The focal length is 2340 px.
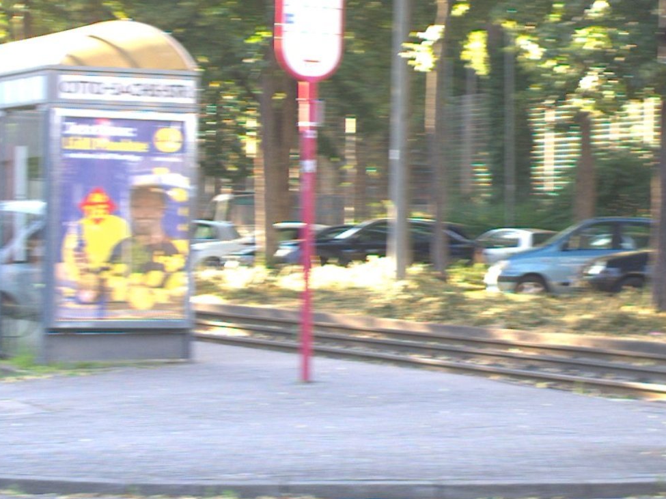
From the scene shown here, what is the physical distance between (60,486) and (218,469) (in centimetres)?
110

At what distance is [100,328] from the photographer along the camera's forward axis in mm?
20058

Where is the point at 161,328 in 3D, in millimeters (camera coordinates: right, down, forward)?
(-1484, 677, 20299)

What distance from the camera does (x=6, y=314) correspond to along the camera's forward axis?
22704 mm

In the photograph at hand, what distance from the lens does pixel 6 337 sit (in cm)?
2266

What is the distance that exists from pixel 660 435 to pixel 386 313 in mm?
17588

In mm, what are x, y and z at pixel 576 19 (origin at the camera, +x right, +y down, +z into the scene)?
(3675, -3442, 35170)

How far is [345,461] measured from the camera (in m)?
13.3

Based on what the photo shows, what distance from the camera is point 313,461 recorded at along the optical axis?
1329cm

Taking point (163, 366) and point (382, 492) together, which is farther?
point (163, 366)

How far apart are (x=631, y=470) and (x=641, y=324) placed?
16.4 meters

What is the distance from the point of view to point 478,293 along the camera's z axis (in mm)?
33680

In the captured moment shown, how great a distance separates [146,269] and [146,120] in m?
1.27

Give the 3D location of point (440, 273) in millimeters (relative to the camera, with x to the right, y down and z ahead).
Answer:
(1610, 357, 34847)

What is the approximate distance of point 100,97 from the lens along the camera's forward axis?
20.1m

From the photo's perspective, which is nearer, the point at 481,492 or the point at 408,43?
the point at 481,492

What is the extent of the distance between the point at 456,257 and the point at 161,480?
75.8 ft

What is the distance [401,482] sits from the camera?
12.1 meters

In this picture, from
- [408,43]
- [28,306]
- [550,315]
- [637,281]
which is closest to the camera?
[28,306]

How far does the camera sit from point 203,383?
729 inches

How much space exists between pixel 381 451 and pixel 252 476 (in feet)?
5.75

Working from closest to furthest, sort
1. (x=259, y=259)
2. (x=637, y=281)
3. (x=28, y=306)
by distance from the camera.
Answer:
(x=28, y=306) → (x=637, y=281) → (x=259, y=259)

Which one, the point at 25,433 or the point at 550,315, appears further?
the point at 550,315
